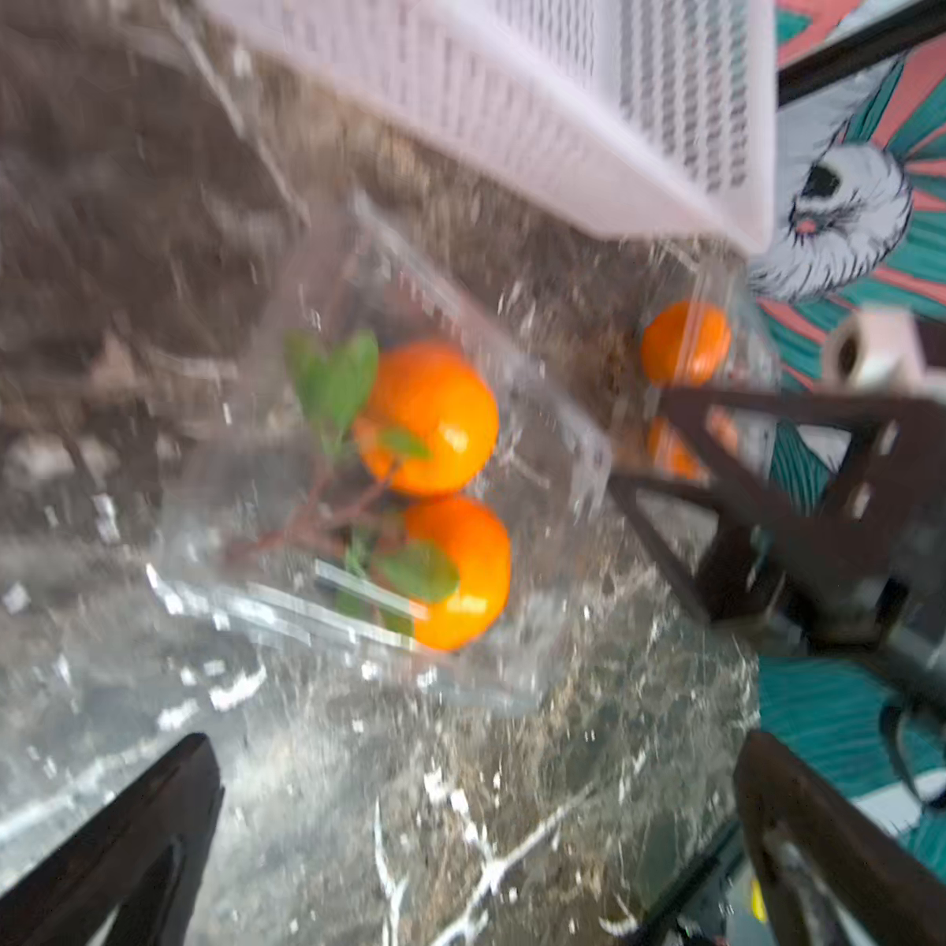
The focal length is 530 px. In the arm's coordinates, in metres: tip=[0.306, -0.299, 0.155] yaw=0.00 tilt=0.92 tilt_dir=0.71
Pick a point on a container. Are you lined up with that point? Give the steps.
Container: at (282, 517)
Where the gripper would land if lowered straight down: (205, 629)
Gap right in the picture: about 0.027 m
Gap up in the picture: about 0.038 m
Picture right, in the arm's axes = (cos(yaw), sin(yaw)) = (cos(0.00), sin(0.00)) = (1.000, 0.000)
Picture up, in the arm's axes = (-sin(yaw), cos(yaw)) = (0.000, 1.000)
Move = gap right * picture right + gap up * picture up = 0.027 * (1.000, 0.000) + 0.038 * (0.000, 1.000) = (0.027, 0.038) m
Goal = tip + move = (0.306, -0.299) + (0.027, 0.038) = (0.333, -0.261) m
Distance to move = sqrt(0.027^2 + 0.038^2) = 0.047 m
Lined up (within 0.02 m)? 0.047 >= 0.02, so no
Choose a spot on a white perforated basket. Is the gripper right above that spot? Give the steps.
White perforated basket: at (645, 165)
Where the gripper would land if lowered straight down: (205, 629)
Gap right in the picture: about 0.149 m
Gap up in the picture: about 0.186 m
Picture right, in the arm's axes = (cos(yaw), sin(yaw)) = (cos(0.00), sin(0.00)) = (1.000, 0.000)
Picture up, in the arm's axes = (-sin(yaw), cos(yaw)) = (0.000, 1.000)
Move = gap right * picture right + gap up * picture up = 0.149 * (1.000, 0.000) + 0.186 * (0.000, 1.000) = (0.149, 0.186) m
Goal = tip + move = (0.306, -0.299) + (0.149, 0.186) = (0.455, -0.113) m
Distance to move = sqrt(0.149^2 + 0.186^2) = 0.238 m
Lined up (within 0.02 m)? 0.238 >= 0.02, so no
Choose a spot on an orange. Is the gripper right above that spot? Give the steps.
Orange: at (666, 333)
Where the gripper would land if lowered straight down: (205, 629)
Gap right in the picture: about 0.297 m
Gap up in the picture: about 0.158 m
Picture right, in the arm's axes = (cos(yaw), sin(yaw)) = (cos(0.00), sin(0.00)) = (1.000, 0.000)
Picture up, in the arm's axes = (-sin(yaw), cos(yaw)) = (0.000, 1.000)
Move = gap right * picture right + gap up * picture up = 0.297 * (1.000, 0.000) + 0.158 * (0.000, 1.000) = (0.297, 0.158) m
Goal = tip + move = (0.306, -0.299) + (0.297, 0.158) = (0.603, -0.141) m
Distance to move = sqrt(0.297^2 + 0.158^2) = 0.336 m
Lined up (within 0.02 m)? 0.336 >= 0.02, so no
